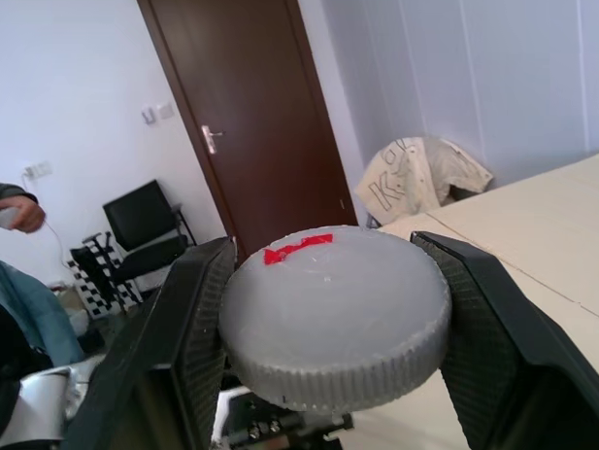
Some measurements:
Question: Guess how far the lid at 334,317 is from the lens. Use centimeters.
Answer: 7.5 cm

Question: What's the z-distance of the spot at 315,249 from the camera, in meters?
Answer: 0.095 m

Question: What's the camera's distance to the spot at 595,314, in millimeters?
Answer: 372 mm

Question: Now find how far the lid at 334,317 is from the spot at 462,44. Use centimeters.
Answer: 125.8 cm

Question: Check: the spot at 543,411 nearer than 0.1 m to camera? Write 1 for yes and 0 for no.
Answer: 1

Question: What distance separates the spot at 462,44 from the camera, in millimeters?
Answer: 1109 mm

